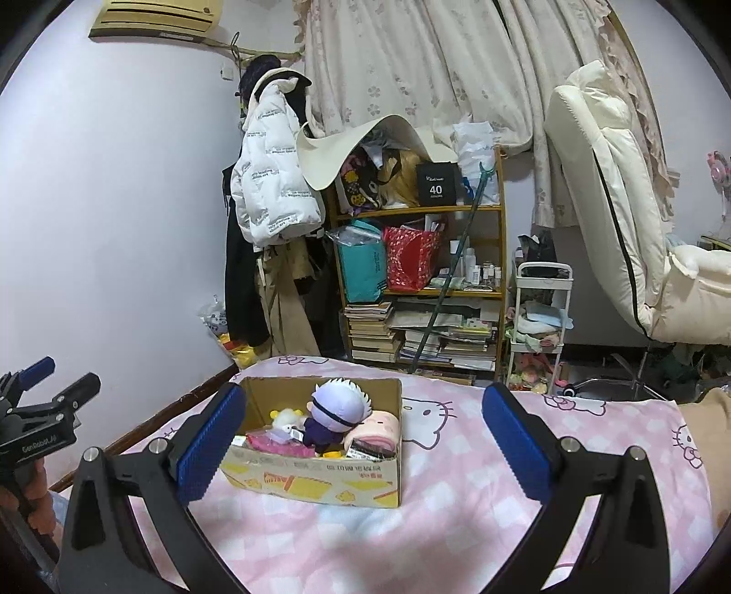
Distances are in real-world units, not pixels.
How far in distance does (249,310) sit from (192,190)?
670 mm

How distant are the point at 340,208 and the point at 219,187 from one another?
2.226 feet

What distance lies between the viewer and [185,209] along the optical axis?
1086 millimetres

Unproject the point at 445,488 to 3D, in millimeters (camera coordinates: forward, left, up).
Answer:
(301, -107, -243)

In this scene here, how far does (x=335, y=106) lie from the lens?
3.755 ft

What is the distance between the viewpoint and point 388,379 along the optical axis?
1.229 ft

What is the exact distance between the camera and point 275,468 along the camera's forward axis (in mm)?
272

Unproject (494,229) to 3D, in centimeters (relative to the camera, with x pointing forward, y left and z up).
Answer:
(112.2, -58.0, 32.7)

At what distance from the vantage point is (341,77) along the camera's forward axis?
1.088 meters

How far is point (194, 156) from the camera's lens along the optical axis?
107.5cm

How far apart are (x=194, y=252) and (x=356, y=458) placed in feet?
4.067

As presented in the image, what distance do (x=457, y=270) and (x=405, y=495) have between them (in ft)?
3.092

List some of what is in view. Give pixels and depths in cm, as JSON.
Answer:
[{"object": "box", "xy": [315, 480], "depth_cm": 27.2}, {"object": "bed", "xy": [457, 517], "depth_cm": 25.7}, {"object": "white-haired doll", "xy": [338, 407], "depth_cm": 34.7}]

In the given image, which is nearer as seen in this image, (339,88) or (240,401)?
(240,401)

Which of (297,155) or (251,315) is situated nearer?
(297,155)

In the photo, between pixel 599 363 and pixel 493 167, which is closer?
pixel 493 167

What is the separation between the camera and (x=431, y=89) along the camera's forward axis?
1040mm

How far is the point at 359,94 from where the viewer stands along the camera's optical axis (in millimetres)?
1117
